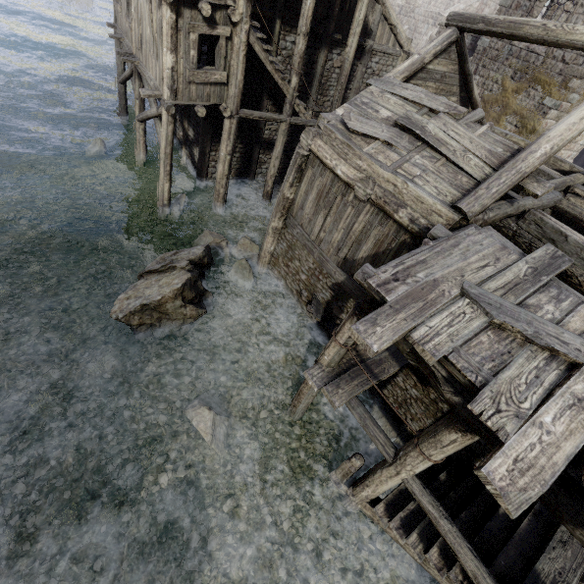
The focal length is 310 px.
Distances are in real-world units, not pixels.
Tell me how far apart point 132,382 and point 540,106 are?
2119 cm

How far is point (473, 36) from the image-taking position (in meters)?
18.6

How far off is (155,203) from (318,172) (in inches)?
339

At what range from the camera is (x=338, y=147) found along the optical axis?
7778 millimetres

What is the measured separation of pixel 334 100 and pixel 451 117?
7.56 metres

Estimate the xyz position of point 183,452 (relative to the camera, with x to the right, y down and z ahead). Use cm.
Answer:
(-254, 374, 743)

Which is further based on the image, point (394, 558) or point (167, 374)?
point (167, 374)

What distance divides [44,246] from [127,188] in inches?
185

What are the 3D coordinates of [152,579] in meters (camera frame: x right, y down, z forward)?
(-2.55, 5.26, 5.90)

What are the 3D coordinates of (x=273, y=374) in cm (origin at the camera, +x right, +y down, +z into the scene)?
(-54, 239, 920)

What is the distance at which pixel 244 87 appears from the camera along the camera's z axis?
520 inches

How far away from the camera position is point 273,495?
23.5 ft

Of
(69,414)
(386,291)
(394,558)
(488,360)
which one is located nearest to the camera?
(488,360)

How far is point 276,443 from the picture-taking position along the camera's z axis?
26.1 feet

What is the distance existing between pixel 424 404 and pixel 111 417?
7.49 m

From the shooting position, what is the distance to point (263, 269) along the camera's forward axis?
11.8 m

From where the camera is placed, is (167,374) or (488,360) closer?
(488,360)

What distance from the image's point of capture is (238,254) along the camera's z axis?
1217cm

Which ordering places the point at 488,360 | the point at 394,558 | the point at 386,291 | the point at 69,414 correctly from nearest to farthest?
the point at 488,360, the point at 386,291, the point at 394,558, the point at 69,414

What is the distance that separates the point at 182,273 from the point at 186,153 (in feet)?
33.6

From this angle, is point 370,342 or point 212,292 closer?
point 370,342

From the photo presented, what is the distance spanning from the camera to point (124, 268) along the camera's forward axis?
35.9 feet

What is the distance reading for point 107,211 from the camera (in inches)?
508
